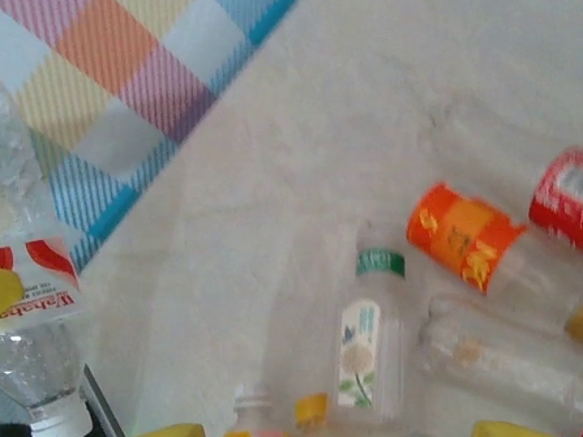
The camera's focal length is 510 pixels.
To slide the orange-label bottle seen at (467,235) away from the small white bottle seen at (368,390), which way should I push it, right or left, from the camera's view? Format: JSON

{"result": "right"}

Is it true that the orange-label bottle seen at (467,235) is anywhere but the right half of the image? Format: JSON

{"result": "no"}

